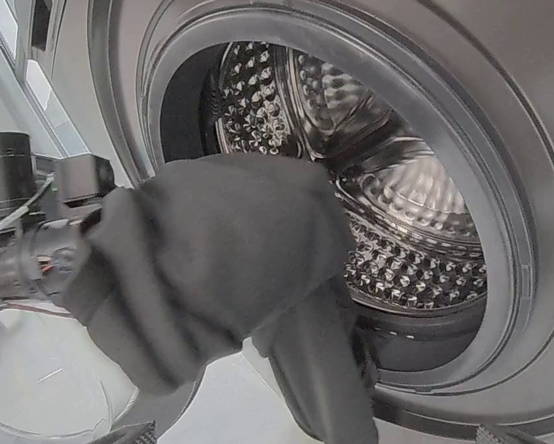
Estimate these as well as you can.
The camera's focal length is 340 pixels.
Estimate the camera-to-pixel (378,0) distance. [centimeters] The camera is 10.9 cm from pixel (378,0).
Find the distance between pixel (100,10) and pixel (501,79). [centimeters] That's roughly 26.3 cm.
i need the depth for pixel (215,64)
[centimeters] Around 27.2 cm.
